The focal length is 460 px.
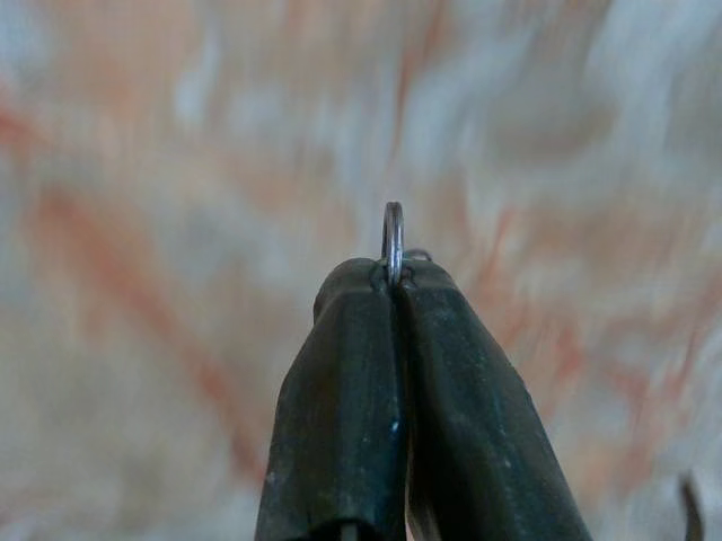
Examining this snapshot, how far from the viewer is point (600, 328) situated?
0.897 feet

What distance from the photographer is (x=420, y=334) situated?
2.60 inches

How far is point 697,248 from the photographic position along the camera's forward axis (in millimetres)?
255

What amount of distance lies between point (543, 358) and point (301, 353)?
24.5 centimetres

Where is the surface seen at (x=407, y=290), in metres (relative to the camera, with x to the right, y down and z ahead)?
(0.008, 0.004, 0.075)

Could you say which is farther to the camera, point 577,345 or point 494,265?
point 577,345

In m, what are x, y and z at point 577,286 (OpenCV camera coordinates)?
(0.120, 0.011, 0.246)

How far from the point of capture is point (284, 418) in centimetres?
6.1

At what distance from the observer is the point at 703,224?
244mm

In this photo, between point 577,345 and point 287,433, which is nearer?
point 287,433

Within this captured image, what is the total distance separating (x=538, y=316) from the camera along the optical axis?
0.252 m

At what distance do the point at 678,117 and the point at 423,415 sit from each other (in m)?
0.209

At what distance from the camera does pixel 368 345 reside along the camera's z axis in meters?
0.063

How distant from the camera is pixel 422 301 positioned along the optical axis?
0.071 metres

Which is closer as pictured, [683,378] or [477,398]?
[477,398]
